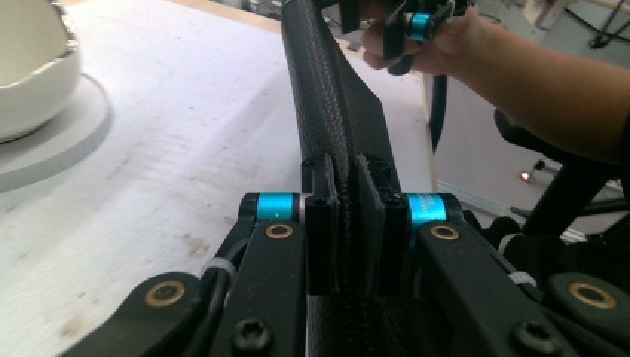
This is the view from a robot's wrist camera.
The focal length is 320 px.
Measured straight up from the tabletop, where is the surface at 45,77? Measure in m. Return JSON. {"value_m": 0.07}
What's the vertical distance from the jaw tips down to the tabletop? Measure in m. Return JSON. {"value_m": 0.12}
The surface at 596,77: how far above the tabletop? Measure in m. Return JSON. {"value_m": 0.12}
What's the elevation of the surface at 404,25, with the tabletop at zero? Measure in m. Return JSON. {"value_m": 0.13}
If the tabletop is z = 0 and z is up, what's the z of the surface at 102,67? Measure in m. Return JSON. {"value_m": 0.00}
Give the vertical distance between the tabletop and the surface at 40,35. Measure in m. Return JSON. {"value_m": 0.06}
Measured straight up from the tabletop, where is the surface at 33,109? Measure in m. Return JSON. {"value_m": 0.05}
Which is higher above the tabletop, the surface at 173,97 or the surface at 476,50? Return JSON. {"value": "surface at 476,50"}
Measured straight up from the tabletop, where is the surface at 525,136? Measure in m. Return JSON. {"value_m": 0.04}
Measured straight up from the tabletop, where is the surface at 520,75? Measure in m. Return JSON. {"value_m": 0.10}
